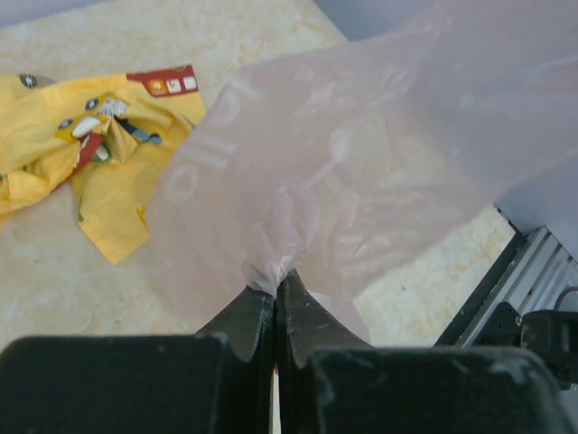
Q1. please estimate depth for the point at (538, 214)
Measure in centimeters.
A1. about 75.6 cm

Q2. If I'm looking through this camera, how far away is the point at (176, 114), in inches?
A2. about 19.0 in

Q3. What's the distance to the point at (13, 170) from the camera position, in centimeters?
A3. about 41.2 cm

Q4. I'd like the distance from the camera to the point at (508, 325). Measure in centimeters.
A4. about 61.2 cm

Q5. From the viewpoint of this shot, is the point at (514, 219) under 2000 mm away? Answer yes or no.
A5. yes

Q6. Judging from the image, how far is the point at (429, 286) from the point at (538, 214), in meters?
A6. about 0.324 m

